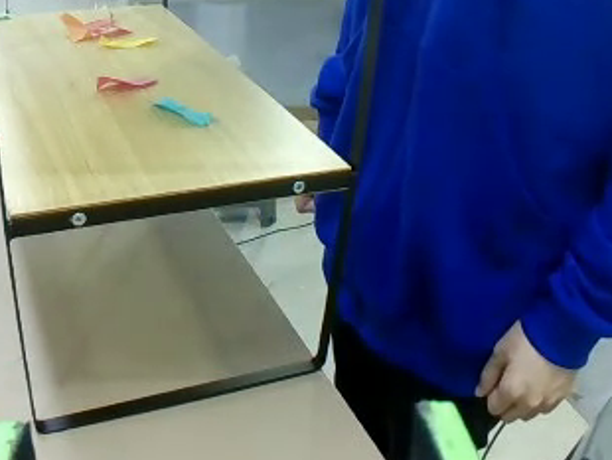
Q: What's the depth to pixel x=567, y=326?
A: Its depth is about 49.7 centimetres.
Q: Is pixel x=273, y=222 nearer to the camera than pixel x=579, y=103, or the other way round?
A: Pixel x=579, y=103 is the nearer one.
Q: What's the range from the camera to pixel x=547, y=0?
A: About 43.4 centimetres from the camera.
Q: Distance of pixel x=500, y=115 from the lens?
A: Roughly 49.6 centimetres from the viewpoint.
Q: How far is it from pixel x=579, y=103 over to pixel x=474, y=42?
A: approx 8.6 centimetres
